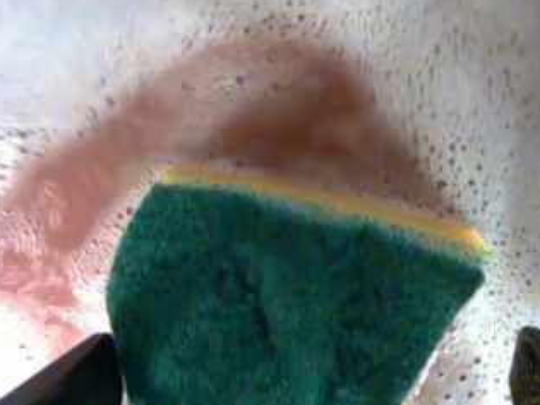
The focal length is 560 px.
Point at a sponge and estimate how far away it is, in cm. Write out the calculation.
Pixel: (290, 289)
Endpoints: (106, 301), (421, 368)
Size in the image = √((421 - 106)² + (368 - 301)²) = 322 px
True size ≈ 5.9 cm
Distance from the camera = focal length × true size / size in the image = 560 × 5.9 / 322 = 10.3 cm
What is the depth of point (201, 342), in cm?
9.9
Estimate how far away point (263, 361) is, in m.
0.099
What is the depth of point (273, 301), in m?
0.099
